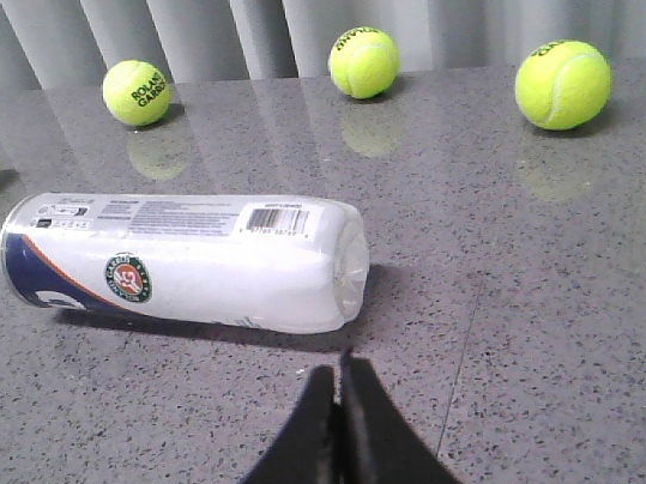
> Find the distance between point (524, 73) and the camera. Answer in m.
0.448 m.
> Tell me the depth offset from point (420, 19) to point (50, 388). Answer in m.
-0.276 m.
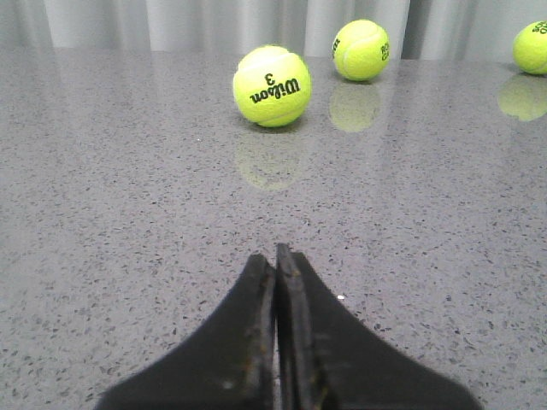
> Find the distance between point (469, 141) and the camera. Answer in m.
0.356 m.
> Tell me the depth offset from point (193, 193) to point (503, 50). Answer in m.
0.362 m.
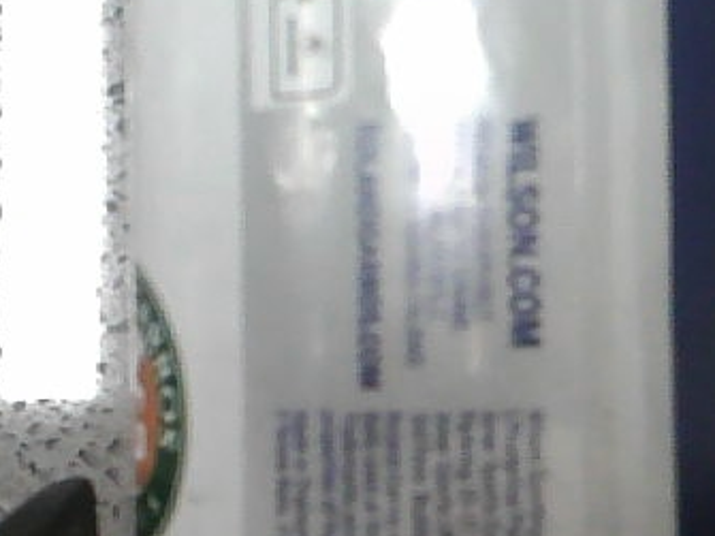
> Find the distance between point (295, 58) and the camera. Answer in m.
0.086 m.
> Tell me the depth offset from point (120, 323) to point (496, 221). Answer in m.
-0.073 m.
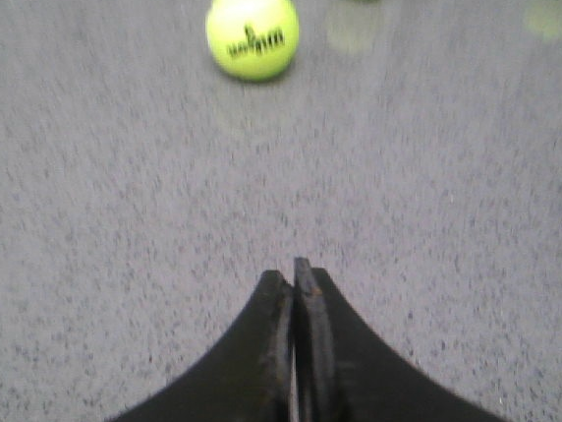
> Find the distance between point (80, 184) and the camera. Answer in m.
0.290 m.
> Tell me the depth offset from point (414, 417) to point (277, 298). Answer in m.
0.043 m.
